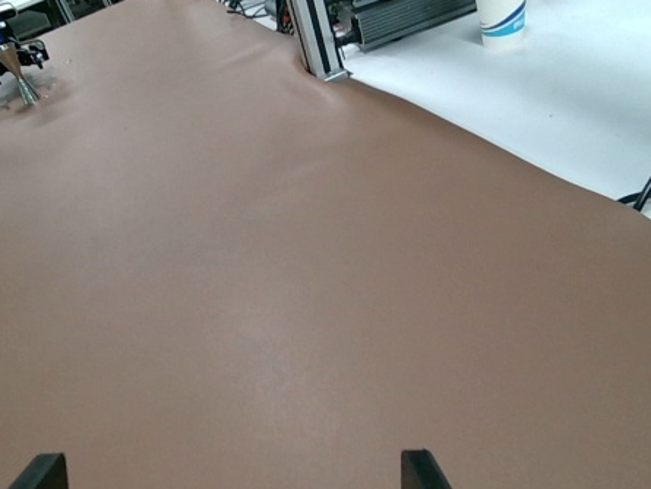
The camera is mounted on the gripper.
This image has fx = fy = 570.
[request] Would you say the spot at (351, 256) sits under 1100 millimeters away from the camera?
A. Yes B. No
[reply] A.
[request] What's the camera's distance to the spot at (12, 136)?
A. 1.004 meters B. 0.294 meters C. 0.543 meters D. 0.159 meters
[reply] A.
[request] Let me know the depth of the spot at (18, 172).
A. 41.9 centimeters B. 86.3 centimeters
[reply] B.
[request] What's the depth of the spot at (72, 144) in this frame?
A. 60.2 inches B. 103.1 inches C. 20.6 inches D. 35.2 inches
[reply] D.
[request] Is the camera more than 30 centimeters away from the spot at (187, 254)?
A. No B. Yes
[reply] B.
